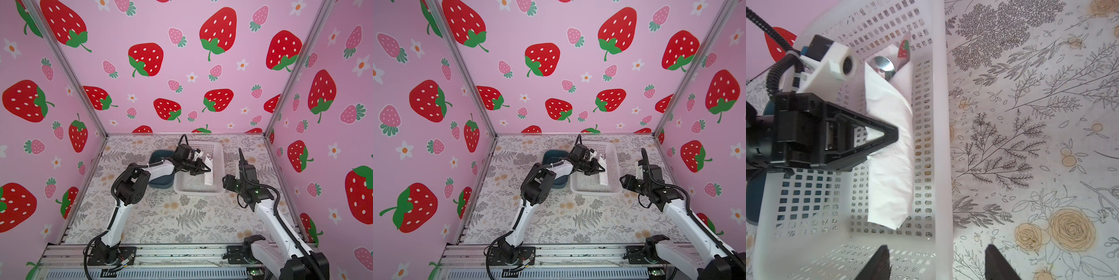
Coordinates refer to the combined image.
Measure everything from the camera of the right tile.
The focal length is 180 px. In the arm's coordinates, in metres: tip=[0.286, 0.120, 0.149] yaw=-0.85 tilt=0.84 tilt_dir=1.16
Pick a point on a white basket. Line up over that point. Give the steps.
White basket: pixel (940, 122)
Going straight down, the gripper lands at: (984, 229)
Gap right in the picture ≈ -0.011 m
Gap up in the picture ≈ 0.089 m
Picture right, in the arm's axes = (cos(yaw), sin(yaw)) = (cos(-0.85), sin(-0.85)) = (0.660, -0.751)
Picture up, in the arm's axes = (-sin(yaw), cos(yaw)) = (0.751, 0.660)
Move = gap right × picture right + gap up × picture up = -0.011 × (0.660, -0.751) + 0.089 × (0.751, 0.660) = (0.060, 0.067) m
New position = tip + move = (0.286, 0.120) + (0.060, 0.067) = (0.346, 0.187) m
Length of the move = √(0.060² + 0.067²) = 0.090 m
Lined up already (within 0.02 m)? 0.090 ≥ 0.02, so no
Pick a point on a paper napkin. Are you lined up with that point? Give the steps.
Paper napkin: pixel (890, 175)
Going straight down, the gripper lands at: (984, 229)
Gap right in the picture ≈ -0.083 m
Gap up in the picture ≈ 0.054 m
Picture right, in the arm's axes = (cos(yaw), sin(yaw)) = (cos(-0.85), sin(-0.85)) = (0.660, -0.751)
Picture up, in the arm's axes = (-sin(yaw), cos(yaw)) = (0.751, 0.660)
Move = gap right × picture right + gap up × picture up = -0.083 × (0.660, -0.751) + 0.054 × (0.751, 0.660) = (-0.014, 0.098) m
New position = tip + move = (0.286, 0.120) + (-0.014, 0.098) = (0.272, 0.218) m
Length of the move = √((-0.014)² + 0.098²) = 0.099 m
Lined up (within 0.02 m)? 0.099 ≥ 0.02, so no
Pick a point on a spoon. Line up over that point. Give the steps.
Spoon: pixel (882, 67)
Going straight down, the gripper lands at: (984, 229)
Gap right in the picture ≈ -0.092 m
Gap up in the picture ≈ 0.177 m
Picture right, in the arm's axes = (cos(yaw), sin(yaw)) = (cos(-0.85), sin(-0.85)) = (0.660, -0.751)
Picture up, in the arm's axes = (-sin(yaw), cos(yaw)) = (0.751, 0.660)
Move = gap right × picture right + gap up × picture up = -0.092 × (0.660, -0.751) + 0.177 × (0.751, 0.660) = (0.072, 0.186) m
New position = tip + move = (0.286, 0.120) + (0.072, 0.186) = (0.358, 0.306) m
Length of the move = √(0.072² + 0.186²) = 0.199 m
Lined up already (within 0.02 m)? 0.199 ≥ 0.02, so no
